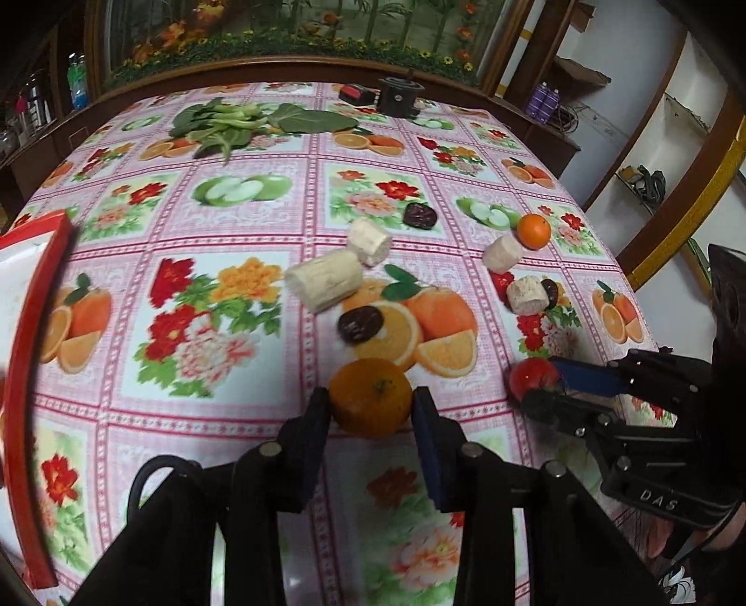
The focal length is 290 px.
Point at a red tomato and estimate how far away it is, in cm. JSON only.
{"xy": [532, 373], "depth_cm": 14.0}
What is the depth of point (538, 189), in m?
0.316
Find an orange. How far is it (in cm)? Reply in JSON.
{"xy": [369, 392], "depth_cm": 10.5}
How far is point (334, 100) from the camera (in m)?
0.370
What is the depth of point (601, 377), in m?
0.125
